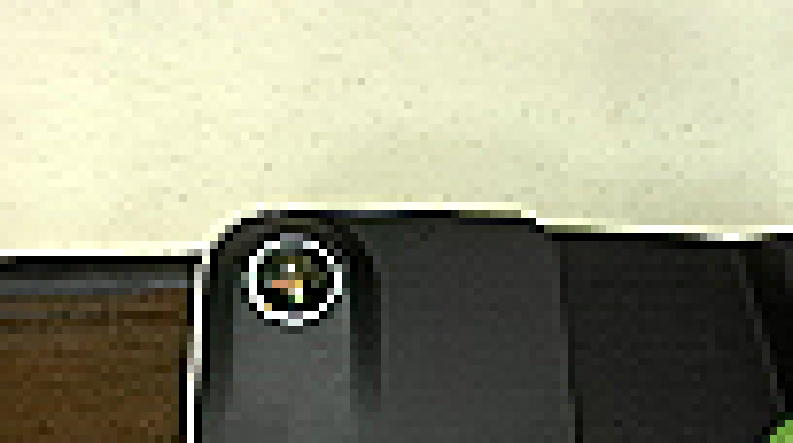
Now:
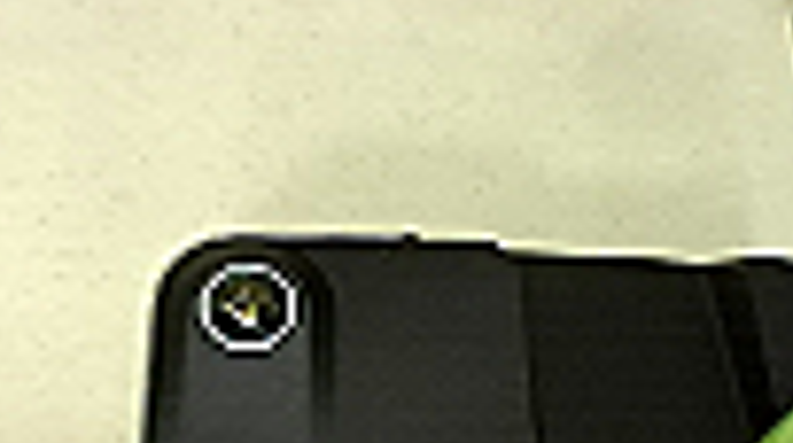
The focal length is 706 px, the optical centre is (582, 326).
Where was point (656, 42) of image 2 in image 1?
[686, 30]
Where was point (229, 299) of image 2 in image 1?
[275, 272]
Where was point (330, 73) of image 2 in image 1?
[365, 63]
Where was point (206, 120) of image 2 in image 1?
[245, 110]
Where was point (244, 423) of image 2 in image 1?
[291, 394]
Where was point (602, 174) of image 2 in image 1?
[633, 161]
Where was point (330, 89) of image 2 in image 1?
[365, 79]
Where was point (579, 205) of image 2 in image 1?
[610, 192]
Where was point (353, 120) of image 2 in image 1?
[388, 109]
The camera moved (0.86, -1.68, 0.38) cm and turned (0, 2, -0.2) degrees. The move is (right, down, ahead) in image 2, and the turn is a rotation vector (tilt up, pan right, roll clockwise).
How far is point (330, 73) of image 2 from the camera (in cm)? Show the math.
In image 1: (365, 63)
Lens distortion: small
Without the rotation = (365, 63) rotated by (0, -2, 0.2) degrees = (339, 59)
Shift in y = 59 − 73 = -14 px
Pixels from centre = 59 − 326 = -267 px
Depth = (focal length × move down − pixels from centre × move ahead) / shift = (706 × (-1.68) − (-267) × 0.38) / (-14) = (-1186.08 − (-101.46)) / (-14) = -1084.62 / (-14) = 77.5 cm
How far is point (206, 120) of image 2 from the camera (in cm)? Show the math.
In image 1: (245, 110)
Lens distortion: small
Without the rotation = (245, 110) rotated by (0, -2, 0.2) degrees = (215, 105)
Shift in y = 105 − 120 = -15 px
Pixels from centre = 105 − 326 = -221 px
Depth = (focal length × move down − pixels from centre × move ahead) / shift = (706 × (-1.68) − (-221) × 0.38) / (-15) = (-1186.08 − (-83.98)) / (-15) = -1102.1 / (-15) = 73.5 cm
